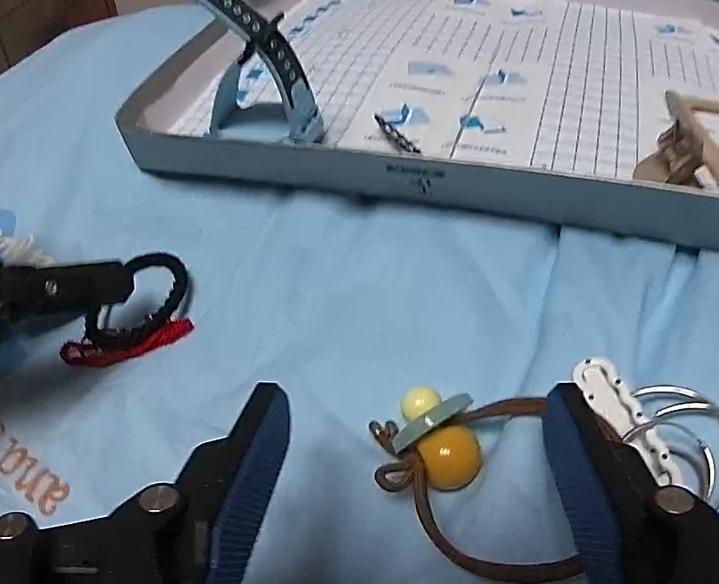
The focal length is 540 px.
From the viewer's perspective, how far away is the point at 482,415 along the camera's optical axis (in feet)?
0.459

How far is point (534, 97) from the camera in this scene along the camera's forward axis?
25.3cm

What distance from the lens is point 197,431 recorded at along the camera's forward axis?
165 millimetres

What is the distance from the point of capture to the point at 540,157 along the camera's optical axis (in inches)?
8.82

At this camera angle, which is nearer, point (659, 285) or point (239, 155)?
point (659, 285)

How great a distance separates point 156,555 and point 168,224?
21.5 cm

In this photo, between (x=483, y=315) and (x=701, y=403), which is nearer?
(x=701, y=403)

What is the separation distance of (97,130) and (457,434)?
30.5cm

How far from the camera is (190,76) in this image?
0.311 m

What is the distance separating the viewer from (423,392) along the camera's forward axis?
14.6cm

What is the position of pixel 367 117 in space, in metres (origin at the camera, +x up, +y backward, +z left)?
(0.088, -0.264, -0.003)

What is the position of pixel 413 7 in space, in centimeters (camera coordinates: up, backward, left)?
(19.9, -33.7, -3.4)

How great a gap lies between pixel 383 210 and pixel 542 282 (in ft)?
0.256

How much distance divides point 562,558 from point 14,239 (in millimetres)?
315

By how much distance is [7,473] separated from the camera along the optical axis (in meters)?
0.156

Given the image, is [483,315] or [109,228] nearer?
[483,315]

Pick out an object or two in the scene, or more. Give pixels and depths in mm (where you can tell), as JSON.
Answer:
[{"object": "blue watch strap", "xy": [294, 80], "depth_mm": 226}, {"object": "brown cord", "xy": [495, 567]}, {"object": "grey tray", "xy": [495, 192], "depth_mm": 196}, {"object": "white clip", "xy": [608, 397], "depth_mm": 133}, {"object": "small dark chain", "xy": [396, 134]}, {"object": "yellow bead", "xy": [452, 458], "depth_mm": 131}]

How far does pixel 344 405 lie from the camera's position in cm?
16.3
